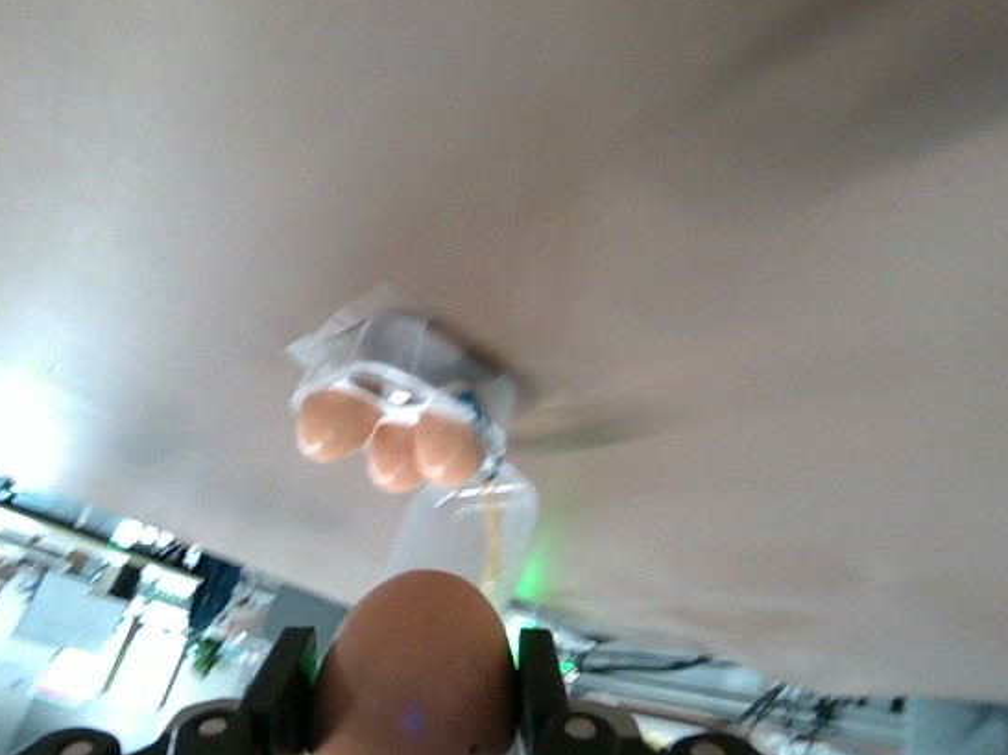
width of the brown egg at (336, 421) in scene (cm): 4
